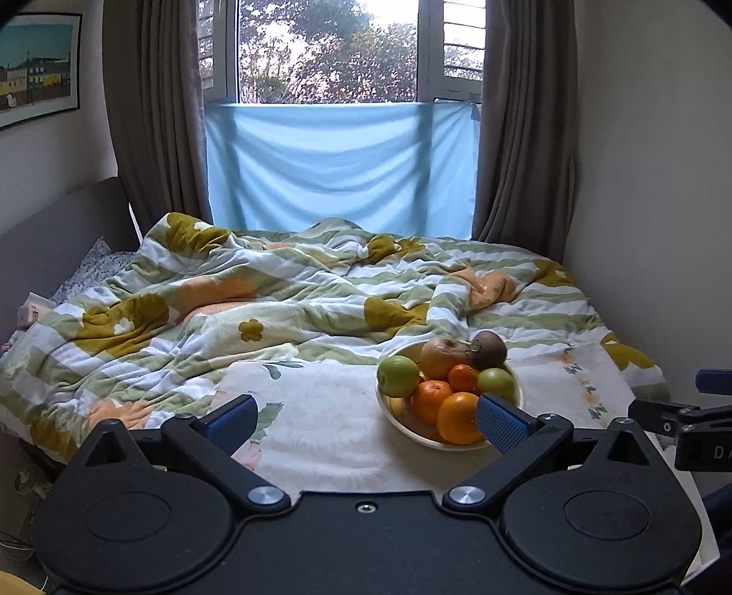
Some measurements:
Question: The surface at (196, 168) vs the surface at (381, 196): is the first one nearer the camera?
(A) Yes
(B) No
Answer: A

Question: Let me check the distance from the surface at (381, 196) to the surface at (141, 212).
(A) 0.61 m
(B) 4.26 m
(C) 2.23 m
(D) 1.17 m
Answer: D

Question: For the surface at (124, 146) and the surface at (141, 212), which is farther from the camera?
(A) the surface at (124, 146)
(B) the surface at (141, 212)
Answer: B

Question: Measure how much further back the surface at (393, 206) is relative to the surface at (652, 368).
(A) 0.60 m
(B) 0.98 m
Answer: B

Question: what's the real distance the surface at (124, 146) to the surface at (266, 222)
(A) 0.41 m
(B) 1.68 m
(C) 0.83 m
(D) 0.20 m
Answer: C

Question: For this image, determine the depth of the surface at (266, 222).
(A) 1.58 m
(B) 1.08 m
Answer: A

Question: How much is the distance from the surface at (393, 206) to the surface at (652, 368)?
(A) 1.28 m
(B) 1.91 m
Answer: A

